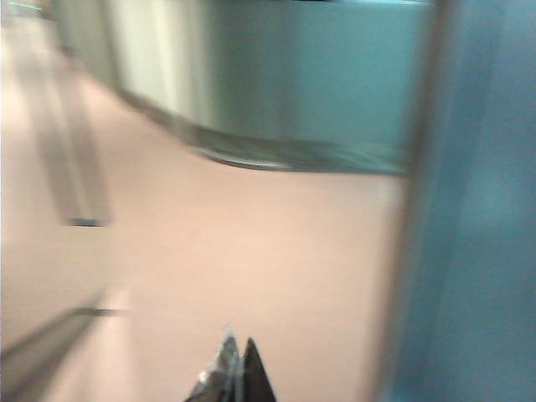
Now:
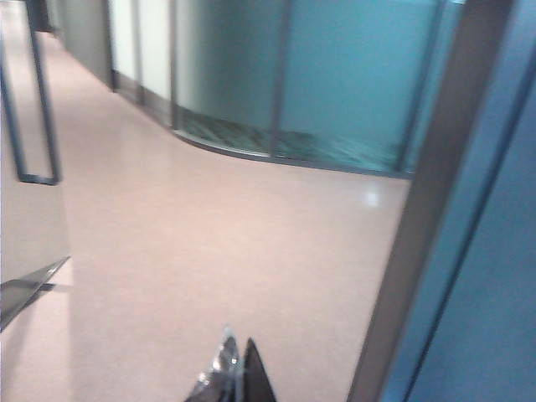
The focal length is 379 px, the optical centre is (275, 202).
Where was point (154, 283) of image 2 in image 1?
[189, 299]
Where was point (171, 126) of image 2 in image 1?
[189, 142]
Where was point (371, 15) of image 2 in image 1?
[371, 25]
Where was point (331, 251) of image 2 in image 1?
[346, 257]
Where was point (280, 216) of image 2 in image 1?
[297, 226]
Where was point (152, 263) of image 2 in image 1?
[185, 280]
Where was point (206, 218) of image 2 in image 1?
[229, 233]
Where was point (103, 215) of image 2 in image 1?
[137, 237]
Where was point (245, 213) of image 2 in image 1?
[265, 225]
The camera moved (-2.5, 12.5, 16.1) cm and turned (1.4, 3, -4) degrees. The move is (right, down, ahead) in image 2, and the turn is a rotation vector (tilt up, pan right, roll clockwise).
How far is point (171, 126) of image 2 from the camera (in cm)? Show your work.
Same point in image 1: (189, 142)
Lens distortion: small
Corrected for the turn = (189, 142) rotated by (-1.4, -3, 4) degrees = (172, 144)
Disparity in y = 144 - 126 = 18 px
Pixels from centre = 144 - 202 = -58 px
Depth = (focal length * move down - pixels from centre * move ahead) / disparity = (379 * 12.5 - (-58) * 16.1) / 18 = (4737.5 - (-933.8)) / 18 = 5671.3 / 18 = 315.1 cm
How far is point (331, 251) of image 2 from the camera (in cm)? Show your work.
Same point in image 1: (346, 257)
Lens distortion: small
Corrected for the turn = (346, 257) rotated by (-1.4, -3, 4) degrees = (322, 270)
Disparity in y = 270 - 251 = 19 px
Pixels from centre = 270 - 202 = 68 px
Depth = (focal length * move down - pixels from centre * move ahead) / disparity = (379 * 12.5 - 68 * 16.1) / 19 = (4737.5 - 1094.8) / 19 = 3642.7 / 19 = 191.7 cm
